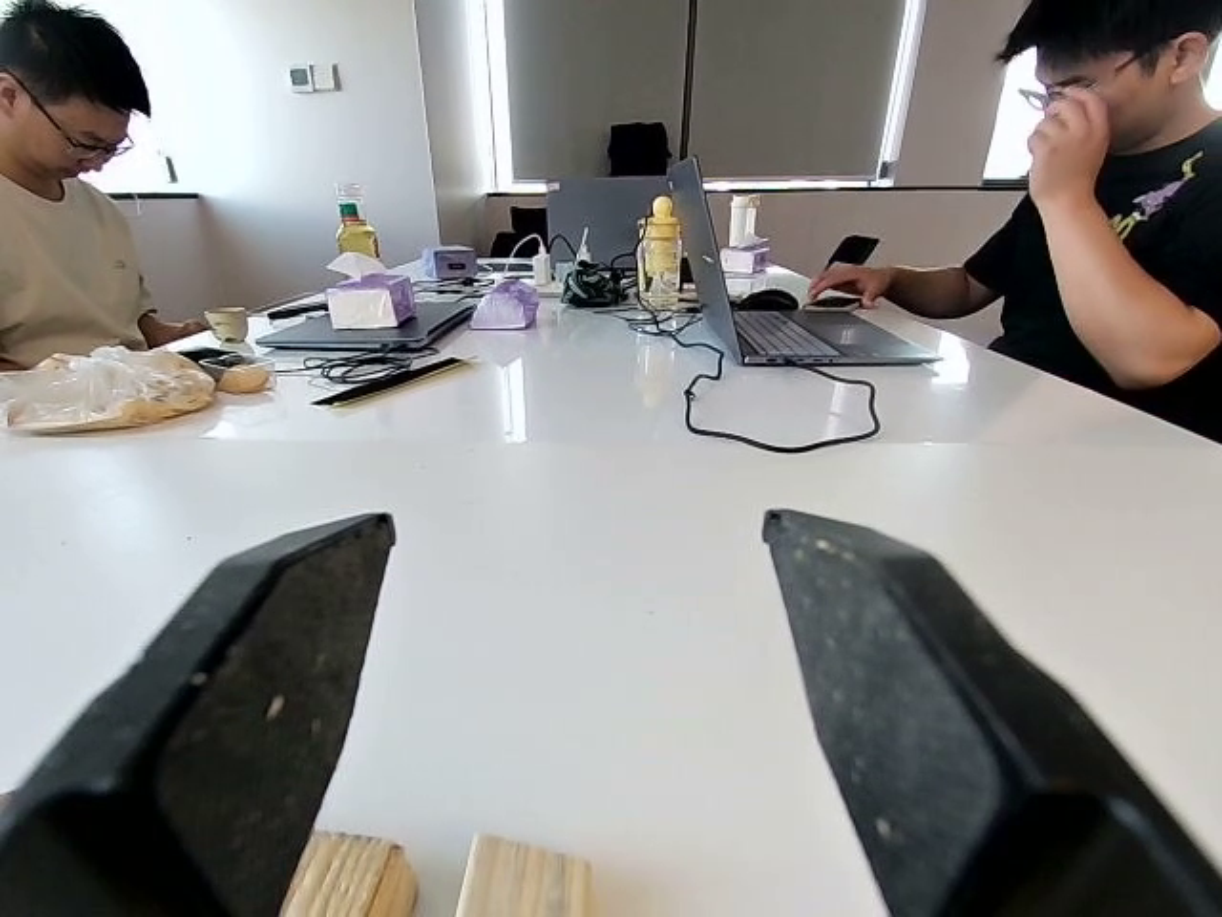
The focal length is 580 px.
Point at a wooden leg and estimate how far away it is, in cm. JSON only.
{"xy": [516, 879], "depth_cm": 15.5}
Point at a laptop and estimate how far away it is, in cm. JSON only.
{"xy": [434, 319], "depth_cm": 87.2}
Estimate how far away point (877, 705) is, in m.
0.07
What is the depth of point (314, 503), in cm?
39.5
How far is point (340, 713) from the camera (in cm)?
8.3
